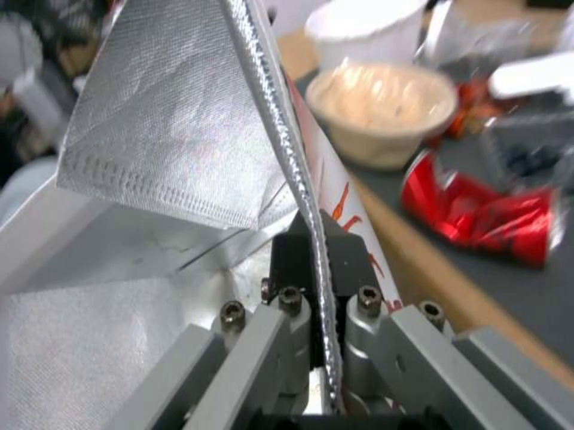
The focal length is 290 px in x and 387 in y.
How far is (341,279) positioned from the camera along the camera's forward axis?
0.334 feet

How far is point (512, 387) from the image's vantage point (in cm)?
6.5

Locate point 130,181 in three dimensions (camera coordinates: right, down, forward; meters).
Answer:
(-0.075, -0.013, 0.138)

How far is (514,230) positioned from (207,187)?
0.259 metres

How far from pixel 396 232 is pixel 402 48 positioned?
0.279 meters

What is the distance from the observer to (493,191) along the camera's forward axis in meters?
0.305

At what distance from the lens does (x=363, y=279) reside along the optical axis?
10.2 centimetres

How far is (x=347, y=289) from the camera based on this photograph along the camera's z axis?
98 mm

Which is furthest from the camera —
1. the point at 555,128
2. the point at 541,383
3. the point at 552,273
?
the point at 555,128

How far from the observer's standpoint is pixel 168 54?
0.418 feet

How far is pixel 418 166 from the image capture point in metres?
0.308

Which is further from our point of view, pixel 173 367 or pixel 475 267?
pixel 475 267

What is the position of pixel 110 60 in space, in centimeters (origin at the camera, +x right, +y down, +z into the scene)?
(-7.2, -4.9, 11.7)

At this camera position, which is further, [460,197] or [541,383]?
[460,197]

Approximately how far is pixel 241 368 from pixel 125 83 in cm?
10.7

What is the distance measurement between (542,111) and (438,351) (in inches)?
16.31

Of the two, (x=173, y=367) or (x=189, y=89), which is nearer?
(x=173, y=367)

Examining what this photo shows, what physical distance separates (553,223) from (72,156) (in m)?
0.344

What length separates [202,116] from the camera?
0.485 feet

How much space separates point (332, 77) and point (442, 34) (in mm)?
185

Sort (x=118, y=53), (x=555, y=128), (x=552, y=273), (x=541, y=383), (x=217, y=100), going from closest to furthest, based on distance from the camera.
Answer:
1. (x=541, y=383)
2. (x=118, y=53)
3. (x=217, y=100)
4. (x=552, y=273)
5. (x=555, y=128)

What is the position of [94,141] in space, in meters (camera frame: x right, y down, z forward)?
(-0.083, -0.025, 0.123)

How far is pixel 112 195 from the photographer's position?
0.441 ft
